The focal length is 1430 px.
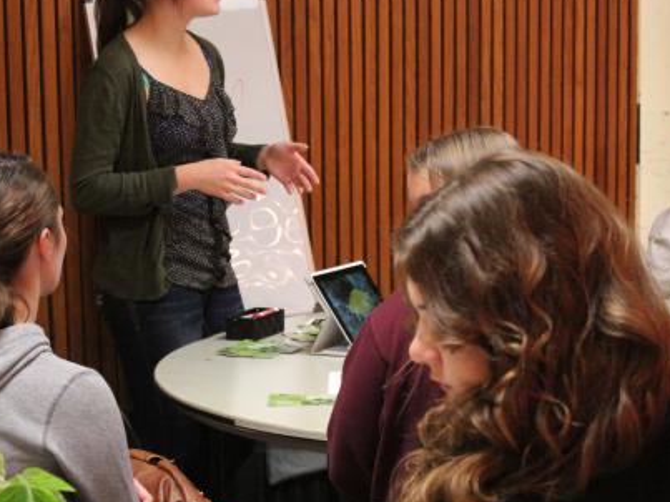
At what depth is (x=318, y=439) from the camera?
122 inches

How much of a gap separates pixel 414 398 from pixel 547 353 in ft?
3.78

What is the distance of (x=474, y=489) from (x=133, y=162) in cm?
329

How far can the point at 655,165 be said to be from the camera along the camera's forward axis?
7.23 metres

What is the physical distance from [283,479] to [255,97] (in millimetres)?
1664

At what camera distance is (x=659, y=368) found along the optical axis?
1576mm

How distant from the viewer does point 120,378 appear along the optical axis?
541 centimetres

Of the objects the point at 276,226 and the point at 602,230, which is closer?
the point at 602,230

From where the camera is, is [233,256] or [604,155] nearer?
[233,256]

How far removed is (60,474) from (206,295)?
8.27ft

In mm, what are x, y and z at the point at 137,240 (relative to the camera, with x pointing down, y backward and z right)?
(-36, -4662, -648)

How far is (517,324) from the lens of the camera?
1.58m

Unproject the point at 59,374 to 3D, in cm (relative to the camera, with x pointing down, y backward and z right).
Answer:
(20, -233, -45)

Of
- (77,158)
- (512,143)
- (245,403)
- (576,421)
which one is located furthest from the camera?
(77,158)

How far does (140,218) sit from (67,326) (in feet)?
2.59

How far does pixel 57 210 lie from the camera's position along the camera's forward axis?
2.70 m

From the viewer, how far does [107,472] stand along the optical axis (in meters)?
2.29

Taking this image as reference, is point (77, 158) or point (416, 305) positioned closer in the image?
point (416, 305)

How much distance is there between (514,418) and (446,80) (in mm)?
4922

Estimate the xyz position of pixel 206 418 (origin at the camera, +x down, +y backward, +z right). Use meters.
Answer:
(0.40, -3.38, -0.30)

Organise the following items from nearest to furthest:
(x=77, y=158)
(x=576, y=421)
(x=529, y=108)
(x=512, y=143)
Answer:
(x=576, y=421) < (x=512, y=143) < (x=77, y=158) < (x=529, y=108)

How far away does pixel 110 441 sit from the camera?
90.4 inches

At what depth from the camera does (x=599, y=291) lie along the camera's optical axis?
1.60 meters
